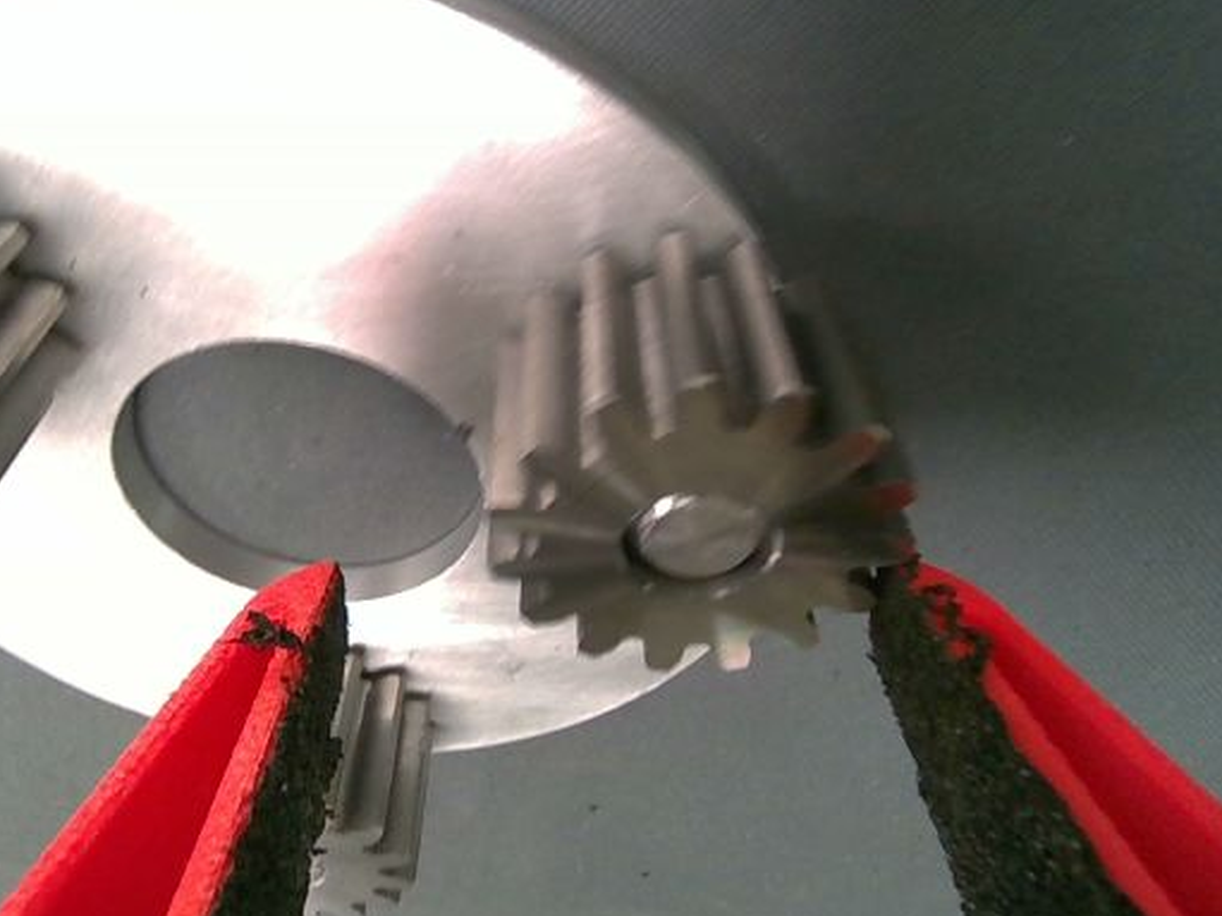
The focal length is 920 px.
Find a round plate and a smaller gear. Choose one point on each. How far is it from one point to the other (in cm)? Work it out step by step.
Round plate: pixel (290, 147), depth ≈ 9.4 cm
Smaller gear: pixel (699, 486), depth ≈ 8.3 cm
Difference across the image ≈ 5.2 cm
Depth difference = 9.4 − 8.3 = 1.1 cm
Total distance = √(difference across the image² + depth difference²) = √(5.2² + 1.1²) = 5.3 cm
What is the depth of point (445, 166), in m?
0.095
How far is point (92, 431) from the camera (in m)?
0.118
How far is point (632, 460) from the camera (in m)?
0.081
